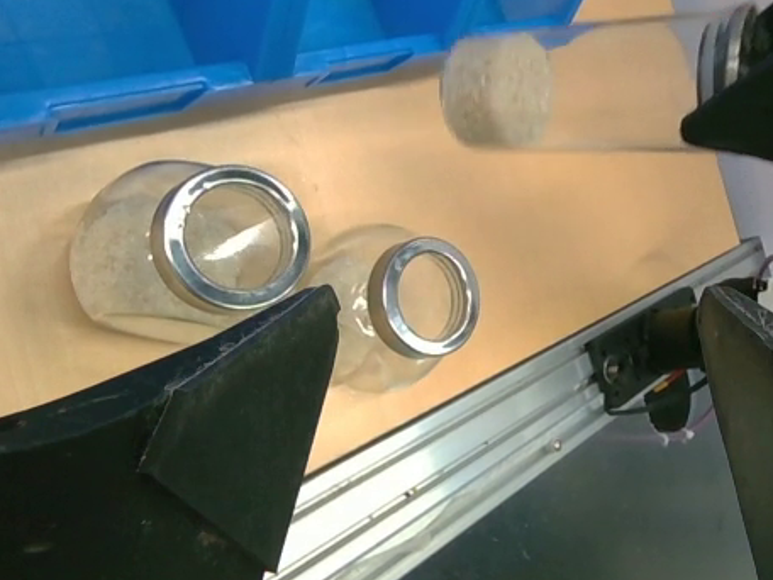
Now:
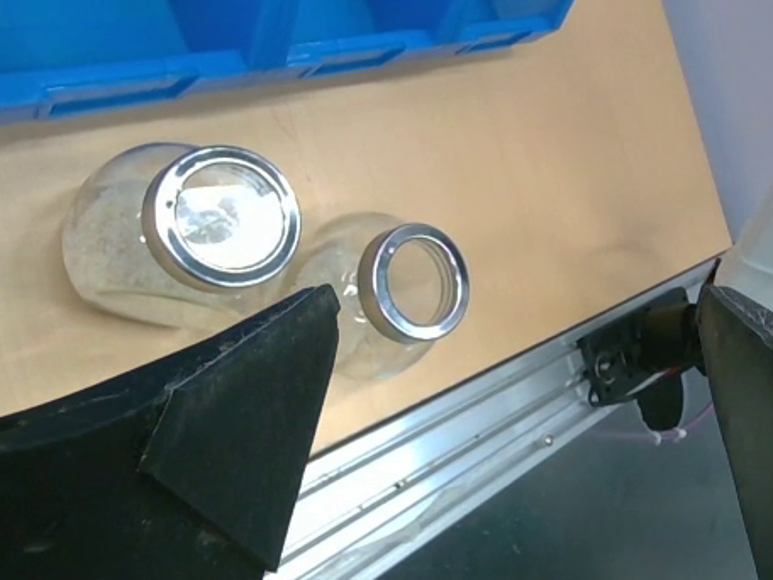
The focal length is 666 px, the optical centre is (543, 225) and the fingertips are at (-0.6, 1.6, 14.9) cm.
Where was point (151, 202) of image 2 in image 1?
[160, 224]
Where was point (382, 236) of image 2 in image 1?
[392, 250]
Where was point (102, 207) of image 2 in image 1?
[109, 224]
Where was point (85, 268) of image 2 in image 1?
[93, 288]
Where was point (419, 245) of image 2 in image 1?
[430, 258]
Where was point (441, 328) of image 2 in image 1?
[451, 343]
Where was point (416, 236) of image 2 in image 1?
[426, 250]
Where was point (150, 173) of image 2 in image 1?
[158, 191]
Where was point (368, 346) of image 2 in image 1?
[376, 358]
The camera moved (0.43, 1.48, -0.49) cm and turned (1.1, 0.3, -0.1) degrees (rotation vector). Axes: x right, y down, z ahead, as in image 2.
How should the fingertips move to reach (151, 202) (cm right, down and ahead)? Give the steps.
In image 1: (160, 224)
Lens distortion: small
With the camera's turn undone = (160, 224) rotated by (-1.1, -0.3, 0.1) degrees = (155, 236)
Parallax in y = 236 − 202 = 34 px
Pixels from centre = 236 − 225 = 11 px
Depth = (focal length × move down − pixels from centre × move ahead) / parallax = (666 × 1.48 − 11 × (-0.49)) / 34 = (985.68 − (-5.39)) / 34 = 991.07 / 34 = 29.1 cm
Right of the camera ≈ -17.3 cm
Down from the camera ≈ -1.0 cm
Offset = (right, down, depth) − fingertips = (-17.3, -1.0, 29.1) − (-0.6, 1.6, 14.9) = (-16.7, -2.6, 14.2) cm
Between the fingers? no
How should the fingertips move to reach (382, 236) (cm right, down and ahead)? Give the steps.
In image 1: (392, 250)
Lens distortion: small
With the camera's turn undone = (392, 250) rotated by (-1.1, -0.3, 0.1) degrees = (388, 263)
Parallax in y = 263 − 236 = 27 px
Pixels from centre = 263 − 225 = 38 px
Depth = (focal length × move down − pixels from centre × move ahead) / parallax = (666 × 1.48 − 38 × (-0.49)) / 27 = (985.68 − (-18.62)) / 27 = 1004.3 / 27 = 37.2 cm
Right of the camera = (x − centre x) × depth / focal length = (382 − 543) × 37.2 / 666 = -9.0 cm
Down from the camera = (y − centre y) × depth / focal length = (236 − 225) × 37.2 / 666 = 0.6 cm
Offset = (right, down, depth) − fingertips = (-9.0, 0.6, 37.2) − (-0.6, 1.6, 14.9) = (-8.4, -1.0, 22.3) cm
Between the fingers? no
